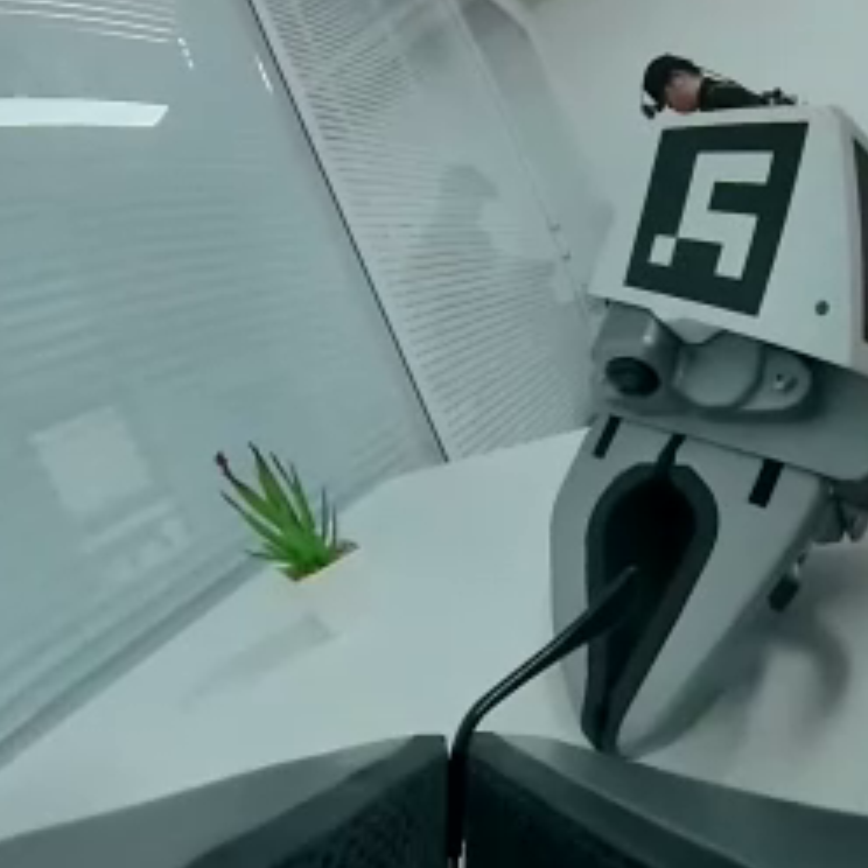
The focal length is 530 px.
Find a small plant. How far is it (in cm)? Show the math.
Location: (295, 537)
Endpoints: (253, 454), (316, 571)
Size in the image = sqrt((316 - 253)**2 + (571 - 454)**2) = 133 px
True size ~ 8.2 cm
Depth = focal length * true size / size in the image = 530 * 8.2 / 133 = 32.7 cm
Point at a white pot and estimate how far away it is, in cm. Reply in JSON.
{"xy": [334, 593], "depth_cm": 32.0}
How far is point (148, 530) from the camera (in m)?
0.473
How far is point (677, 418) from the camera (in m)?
0.163
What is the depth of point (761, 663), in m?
0.176
